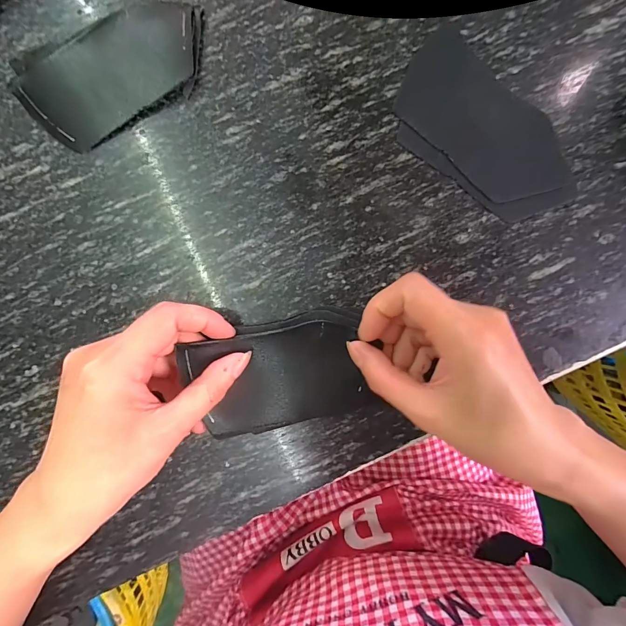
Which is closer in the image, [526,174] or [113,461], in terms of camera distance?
[113,461]

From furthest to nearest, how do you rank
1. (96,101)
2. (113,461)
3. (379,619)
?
(96,101)
(379,619)
(113,461)

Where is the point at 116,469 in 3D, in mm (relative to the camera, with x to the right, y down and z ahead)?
(-93, 74, 165)

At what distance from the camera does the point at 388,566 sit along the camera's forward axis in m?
0.242

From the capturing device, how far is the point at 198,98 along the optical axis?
231 millimetres

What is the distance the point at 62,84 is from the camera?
22.4 centimetres

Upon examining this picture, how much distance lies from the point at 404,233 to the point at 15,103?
0.271 metres

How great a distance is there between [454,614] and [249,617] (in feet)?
0.690

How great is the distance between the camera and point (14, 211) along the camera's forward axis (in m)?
0.230

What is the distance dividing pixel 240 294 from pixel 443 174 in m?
0.156

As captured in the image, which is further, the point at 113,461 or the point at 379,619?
the point at 379,619

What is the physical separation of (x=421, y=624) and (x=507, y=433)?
0.121 meters

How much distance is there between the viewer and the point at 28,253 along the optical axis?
0.229 metres

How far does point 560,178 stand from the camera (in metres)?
0.231

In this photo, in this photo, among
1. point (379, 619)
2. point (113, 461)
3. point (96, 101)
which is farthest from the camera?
point (96, 101)

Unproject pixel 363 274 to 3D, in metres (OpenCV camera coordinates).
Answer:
(0.033, -0.025, 0.230)

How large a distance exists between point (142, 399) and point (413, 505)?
26.9cm

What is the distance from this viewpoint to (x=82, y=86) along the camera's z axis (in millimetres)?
225

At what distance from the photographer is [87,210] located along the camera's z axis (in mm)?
230

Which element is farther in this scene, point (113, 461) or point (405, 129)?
point (405, 129)

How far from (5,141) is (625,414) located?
2.682 ft

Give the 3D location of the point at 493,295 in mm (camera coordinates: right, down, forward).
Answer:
(119, -12, 230)

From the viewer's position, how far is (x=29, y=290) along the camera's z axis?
0.229 meters
